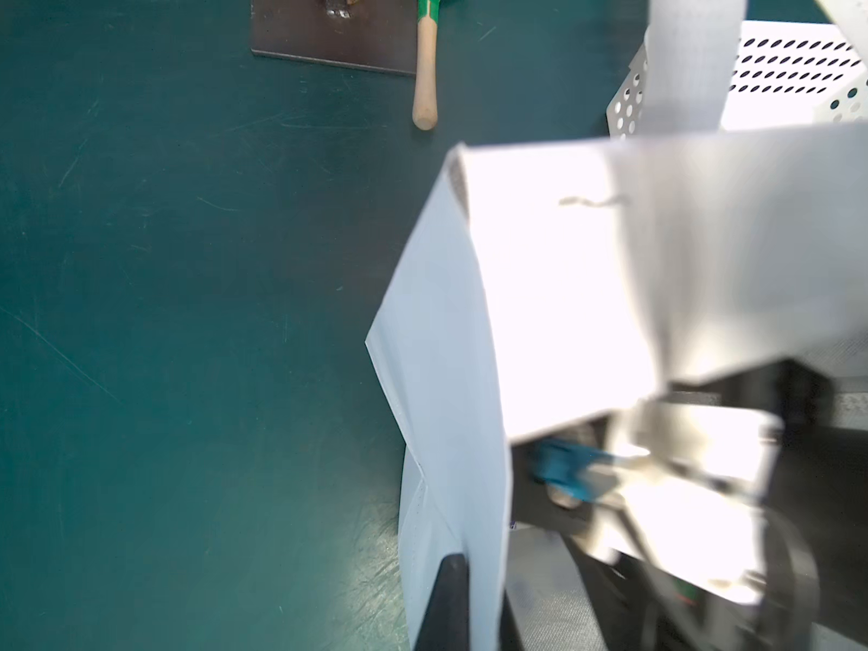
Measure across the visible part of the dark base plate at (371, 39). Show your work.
Actual size ≈ 13.6 cm
Edges: (250, 37), (415, 37)
Size in pixels = 415 - 250 = 165 px
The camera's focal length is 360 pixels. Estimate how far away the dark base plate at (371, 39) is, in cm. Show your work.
Distance from the camera = focal length · actual size / size in pixels = 360 · 13.6 / 165 = 29.7 cm
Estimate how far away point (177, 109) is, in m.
0.289
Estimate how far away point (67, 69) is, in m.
0.278
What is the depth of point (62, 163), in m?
0.272
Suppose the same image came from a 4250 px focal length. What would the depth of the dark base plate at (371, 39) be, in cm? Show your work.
Distance from the camera = focal length · actual size / size in pixels = 4250 · 13.6 / 165 = 350.3 cm
